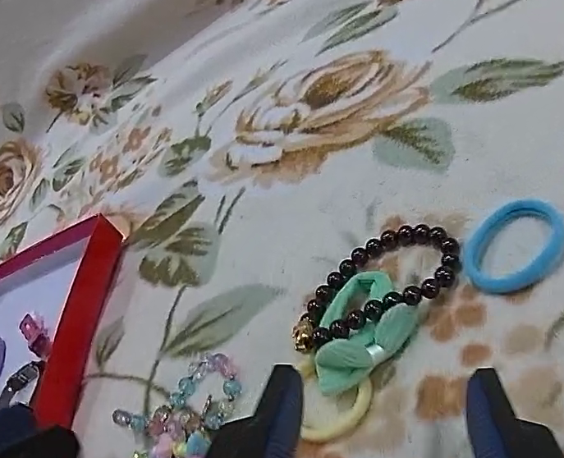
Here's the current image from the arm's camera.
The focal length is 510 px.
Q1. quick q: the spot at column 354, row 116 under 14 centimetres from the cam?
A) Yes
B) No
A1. B

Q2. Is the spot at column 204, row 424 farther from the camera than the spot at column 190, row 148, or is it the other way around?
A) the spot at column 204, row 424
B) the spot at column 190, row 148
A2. B

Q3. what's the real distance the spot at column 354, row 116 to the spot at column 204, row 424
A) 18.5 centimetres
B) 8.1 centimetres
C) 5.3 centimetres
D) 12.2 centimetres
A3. A

